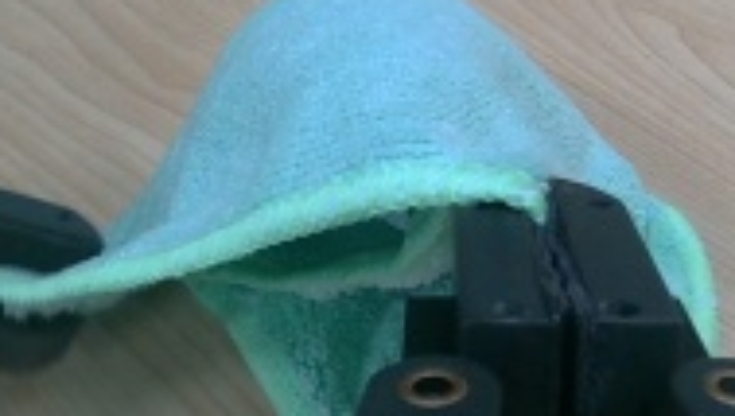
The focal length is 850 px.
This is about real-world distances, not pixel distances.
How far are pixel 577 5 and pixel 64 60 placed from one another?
19.4 cm

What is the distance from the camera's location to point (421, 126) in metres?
0.114

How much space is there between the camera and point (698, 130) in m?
0.226

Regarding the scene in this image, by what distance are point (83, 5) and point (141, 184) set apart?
0.385 ft

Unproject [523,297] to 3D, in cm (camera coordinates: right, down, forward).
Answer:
(1.5, 0.8, 7.8)

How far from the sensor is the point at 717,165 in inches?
8.55

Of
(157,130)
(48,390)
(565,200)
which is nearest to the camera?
(565,200)

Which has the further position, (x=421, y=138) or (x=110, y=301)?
(x=110, y=301)

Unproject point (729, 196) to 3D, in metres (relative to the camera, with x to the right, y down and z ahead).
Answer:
(0.094, -0.003, 0.210)

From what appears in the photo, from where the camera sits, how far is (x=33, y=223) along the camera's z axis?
21.6cm

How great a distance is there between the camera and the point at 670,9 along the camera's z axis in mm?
258

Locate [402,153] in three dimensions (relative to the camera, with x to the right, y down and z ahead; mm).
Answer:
(5, -7, 107)

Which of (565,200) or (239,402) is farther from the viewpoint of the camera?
(239,402)

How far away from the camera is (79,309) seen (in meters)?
0.216

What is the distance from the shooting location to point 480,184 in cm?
10.1

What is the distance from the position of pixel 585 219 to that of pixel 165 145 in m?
0.214

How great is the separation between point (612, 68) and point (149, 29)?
0.586 feet

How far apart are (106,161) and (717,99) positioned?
0.637ft

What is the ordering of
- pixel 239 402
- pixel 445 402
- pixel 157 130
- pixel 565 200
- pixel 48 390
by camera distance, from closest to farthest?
pixel 445 402 < pixel 565 200 < pixel 239 402 < pixel 48 390 < pixel 157 130

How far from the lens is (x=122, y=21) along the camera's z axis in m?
0.340

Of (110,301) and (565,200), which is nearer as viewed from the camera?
(565,200)

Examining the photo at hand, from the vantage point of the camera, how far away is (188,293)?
9.55 inches
